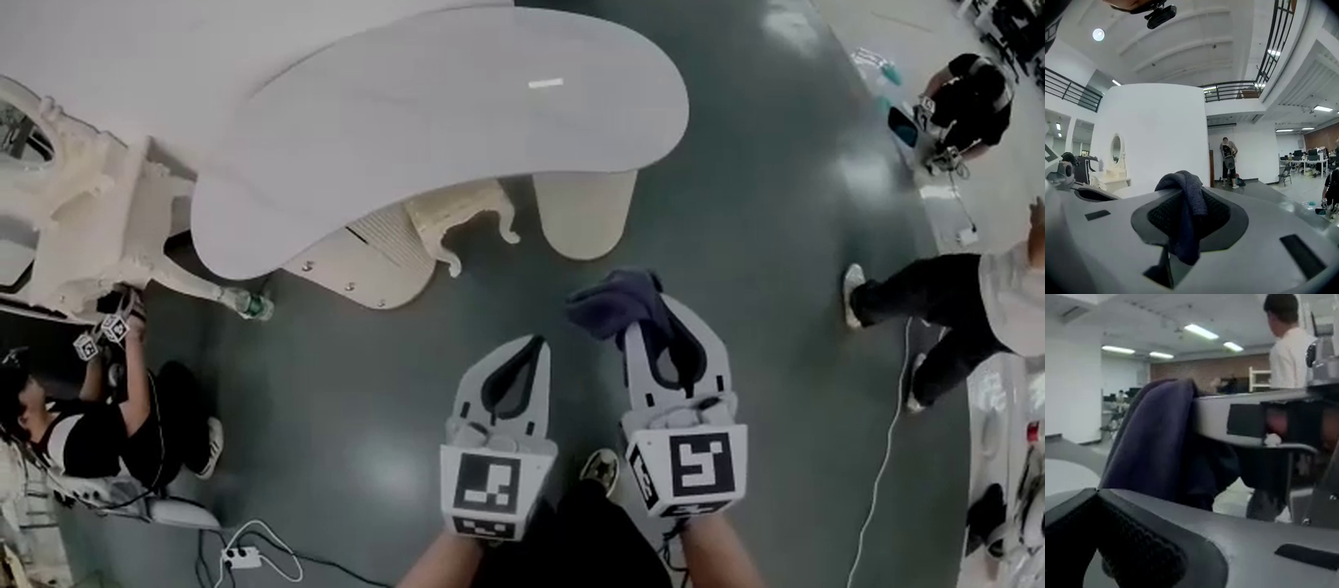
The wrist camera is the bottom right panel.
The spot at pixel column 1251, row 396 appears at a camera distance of 13.2 cm.
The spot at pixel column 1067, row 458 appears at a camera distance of 278.8 cm.
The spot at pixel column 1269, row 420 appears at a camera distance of 12.7 cm.
